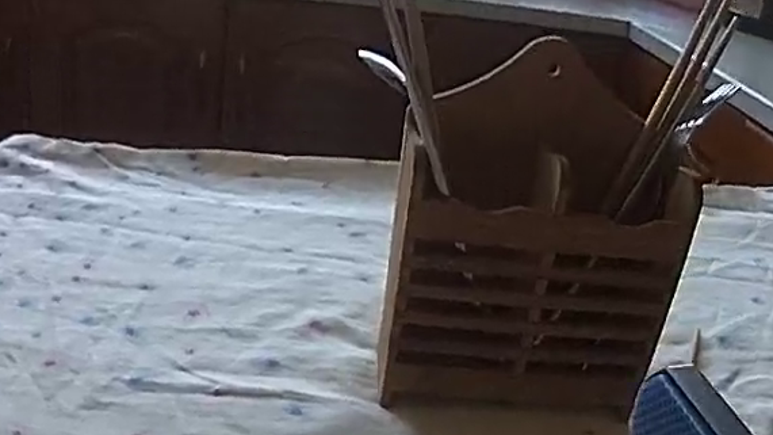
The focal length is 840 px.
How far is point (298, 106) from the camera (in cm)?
147.1
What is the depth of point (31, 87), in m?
1.465
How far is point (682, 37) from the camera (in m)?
1.309
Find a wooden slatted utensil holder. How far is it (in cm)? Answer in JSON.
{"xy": [508, 305], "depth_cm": 39.2}
